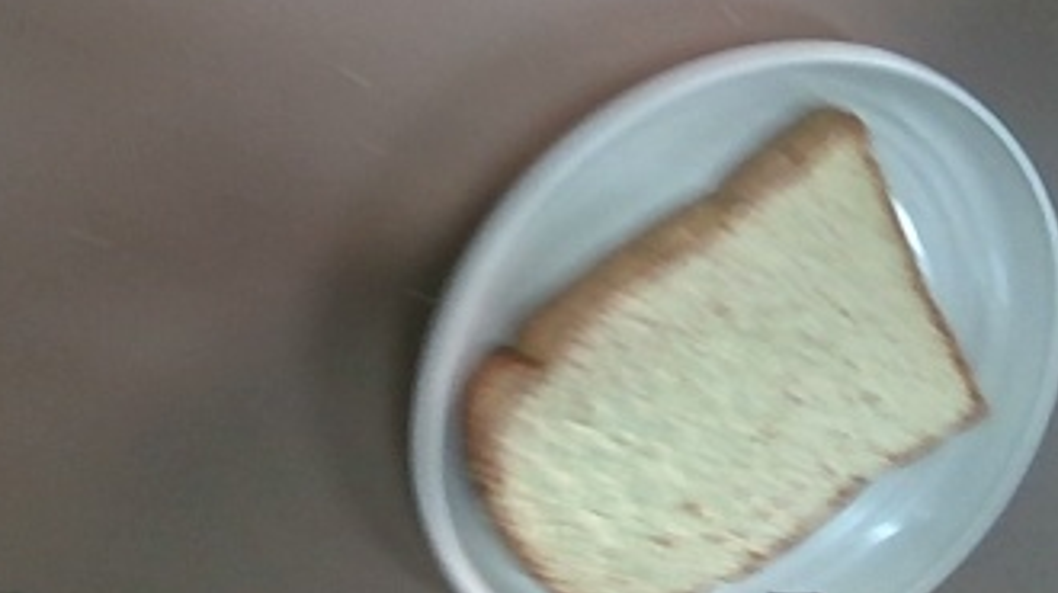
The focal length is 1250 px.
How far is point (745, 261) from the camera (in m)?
0.355
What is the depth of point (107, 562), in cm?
34.0
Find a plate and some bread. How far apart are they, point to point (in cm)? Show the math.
Plate: at (671, 136), depth ≈ 33.9 cm
Bread: at (758, 360), depth ≈ 36.6 cm
Gap in the image plane ≈ 7.2 cm
Depth gap = 36.6 - 33.9 = 2.7 cm
Total distance = sqrt(gap in the image plane^2 + depth gap^2) = sqrt(7.2^2 + 2.7^2) = 7.7 cm
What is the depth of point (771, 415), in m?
0.373
